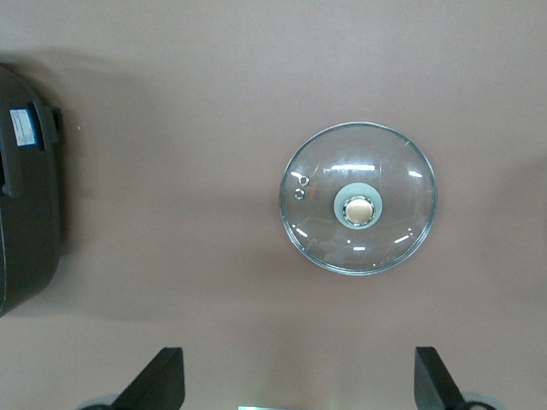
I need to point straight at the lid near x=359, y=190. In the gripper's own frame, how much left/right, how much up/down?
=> Right: 0.060 metres, up: 0.051 metres
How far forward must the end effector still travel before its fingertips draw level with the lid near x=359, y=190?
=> Approximately 0.425 metres
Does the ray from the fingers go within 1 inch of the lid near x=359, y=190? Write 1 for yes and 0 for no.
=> 0
